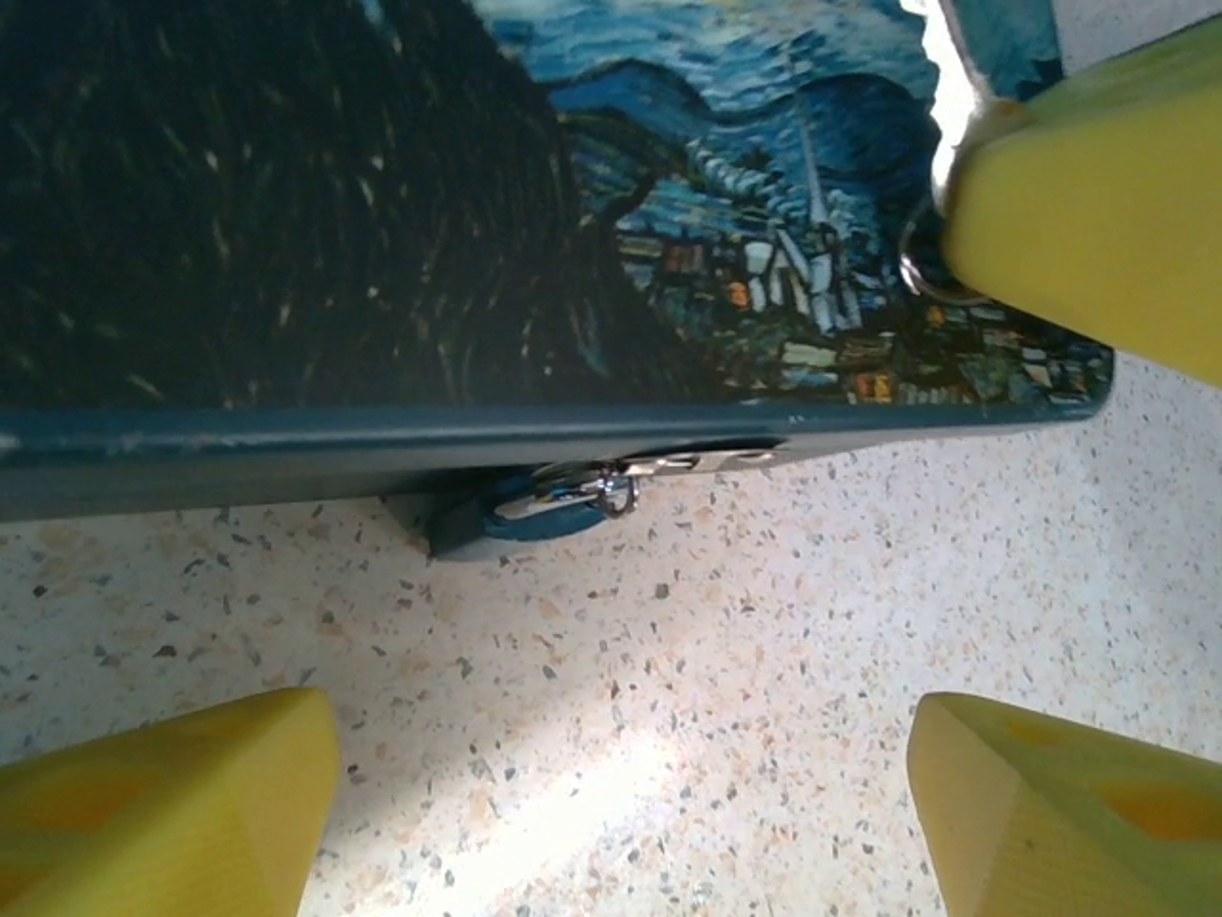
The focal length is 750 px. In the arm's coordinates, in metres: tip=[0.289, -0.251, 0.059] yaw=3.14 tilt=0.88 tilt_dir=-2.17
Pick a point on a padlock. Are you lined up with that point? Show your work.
Padlock: at (487, 522)
Spot straight below the gripper: (470, 698)
Error right in the picture ≈ -0.008 m (as if seen from straight overhead; perspective puts the point's pixel right of the landing spot)
Error up in the picture ≈ 0.028 m
Picture right, in the arm's axes = (cos(yaw), sin(yaw)) = (cos(3.14), sin(3.14)) = (-1.000, 0.002)
Picture up, in the arm's axes = (-sin(yaw), cos(yaw)) = (-0.002, -1.000)
Move = error right * picture right + error up * picture up = -0.008 * (-1.000, 0.002) + 0.028 * (-0.002, -1.000) = (0.008, -0.028) m
Goal = tip + move = (0.289, -0.251) + (0.008, -0.028) = (0.297, -0.279) m
Distance to move = sqrt(0.008^2 + (-0.028)^2) = 0.029 m
Lined up (within 0.02 m)? 0.029 >= 0.02, so no
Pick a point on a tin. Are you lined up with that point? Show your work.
Tin: at (289, 230)
Spot straight below the gripper: (470, 698)
Error right in the picture ≈ -0.047 m
Error up in the picture ≈ 0.042 m
Picture right, in the arm's axes = (cos(yaw), sin(yaw)) = (cos(3.14), sin(3.14)) = (-1.000, 0.002)
Picture up, in the arm's axes = (-sin(yaw), cos(yaw)) = (-0.002, -1.000)
Move = error right * picture right + error up * picture up = -0.047 * (-1.000, 0.002) + 0.042 * (-0.002, -1.000) = (0.047, -0.042) m
Goal = tip + move = (0.289, -0.251) + (0.047, -0.042) = (0.336, -0.293) m
Distance to move = sqrt(0.047^2 + (-0.042)^2) = 0.063 m
Lined up (within 0.02 m)? 0.063 >= 0.02, so no
